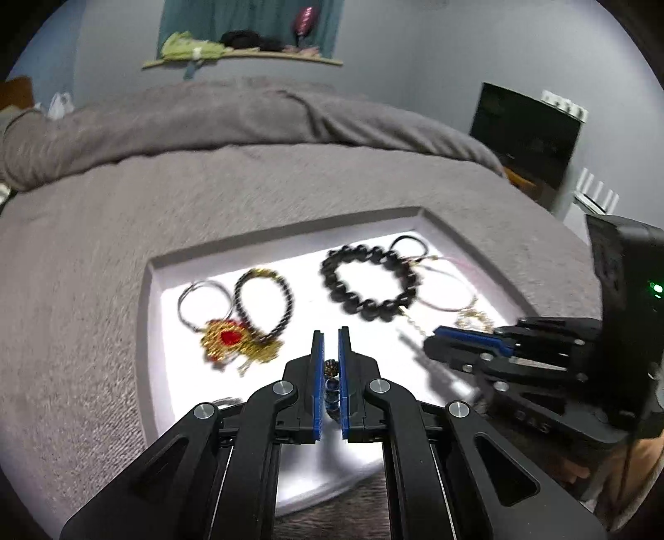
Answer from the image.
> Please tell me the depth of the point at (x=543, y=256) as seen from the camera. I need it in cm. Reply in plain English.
32.6cm or so.
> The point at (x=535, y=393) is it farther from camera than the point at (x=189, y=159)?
Nope
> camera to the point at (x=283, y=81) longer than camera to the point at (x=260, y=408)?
Yep
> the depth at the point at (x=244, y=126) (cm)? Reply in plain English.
About 46.2cm.
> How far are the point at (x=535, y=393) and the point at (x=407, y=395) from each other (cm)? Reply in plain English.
My estimate is 7.4cm.
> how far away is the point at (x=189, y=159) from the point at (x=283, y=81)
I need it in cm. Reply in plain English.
Around 75.6cm.
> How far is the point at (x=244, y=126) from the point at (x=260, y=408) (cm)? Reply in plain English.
I get 55.8cm.
